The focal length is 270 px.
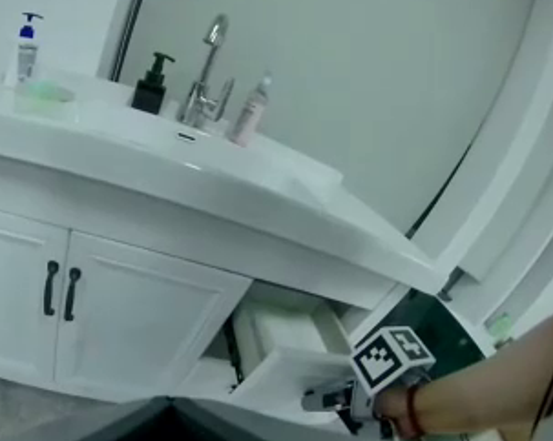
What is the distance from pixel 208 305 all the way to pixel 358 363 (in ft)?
0.81

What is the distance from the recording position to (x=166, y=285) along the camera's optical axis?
15.44 inches

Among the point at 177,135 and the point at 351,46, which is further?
the point at 351,46

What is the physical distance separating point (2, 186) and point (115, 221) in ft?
0.53

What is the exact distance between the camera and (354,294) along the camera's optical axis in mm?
535

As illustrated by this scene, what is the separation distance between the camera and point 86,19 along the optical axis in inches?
20.04

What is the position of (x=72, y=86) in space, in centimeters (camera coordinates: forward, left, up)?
(52.0, 45.7, 35.3)

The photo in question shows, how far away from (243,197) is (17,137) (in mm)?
261

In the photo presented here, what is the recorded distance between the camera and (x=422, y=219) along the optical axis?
1.54 m

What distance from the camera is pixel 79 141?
0.23 metres

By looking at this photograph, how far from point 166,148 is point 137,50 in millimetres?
414

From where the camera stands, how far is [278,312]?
1.904 feet

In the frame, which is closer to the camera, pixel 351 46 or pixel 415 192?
pixel 351 46

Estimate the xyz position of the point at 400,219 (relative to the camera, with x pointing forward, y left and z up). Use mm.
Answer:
(1490, -643, 15)

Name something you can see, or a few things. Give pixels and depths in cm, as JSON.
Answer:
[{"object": "cabinet", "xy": [2, 307], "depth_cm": 29.8}]

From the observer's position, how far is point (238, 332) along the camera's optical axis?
1.524ft

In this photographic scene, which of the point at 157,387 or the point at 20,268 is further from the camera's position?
the point at 157,387

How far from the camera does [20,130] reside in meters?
0.20
